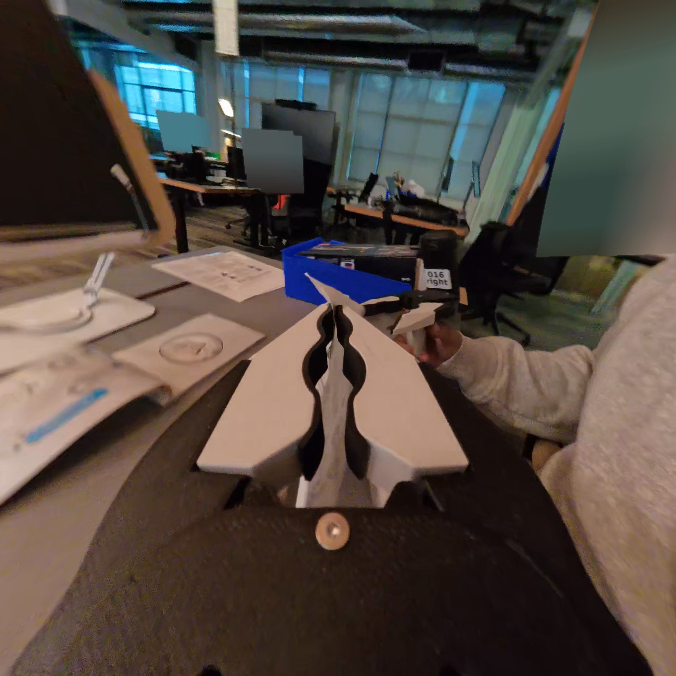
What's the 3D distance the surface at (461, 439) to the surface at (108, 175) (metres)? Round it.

around 0.53 m

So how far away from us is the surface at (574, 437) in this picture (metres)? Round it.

around 0.40 m

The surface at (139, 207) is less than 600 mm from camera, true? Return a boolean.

true

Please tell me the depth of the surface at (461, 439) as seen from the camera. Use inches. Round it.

around 3 in

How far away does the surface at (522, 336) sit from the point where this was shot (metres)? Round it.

around 2.41 m

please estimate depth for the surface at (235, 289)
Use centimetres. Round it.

around 63 cm

